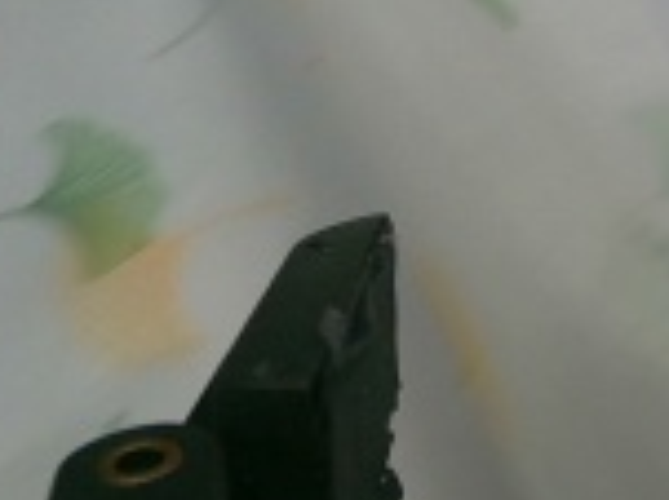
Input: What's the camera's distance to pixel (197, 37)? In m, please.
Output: 0.281 metres
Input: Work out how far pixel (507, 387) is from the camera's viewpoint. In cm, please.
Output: 22.1 centimetres
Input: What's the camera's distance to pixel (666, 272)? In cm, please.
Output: 23.3 centimetres
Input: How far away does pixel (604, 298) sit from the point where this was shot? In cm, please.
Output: 23.1 centimetres
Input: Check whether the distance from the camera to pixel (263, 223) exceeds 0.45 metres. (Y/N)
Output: N
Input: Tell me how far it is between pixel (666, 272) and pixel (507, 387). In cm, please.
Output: 5.2 centimetres
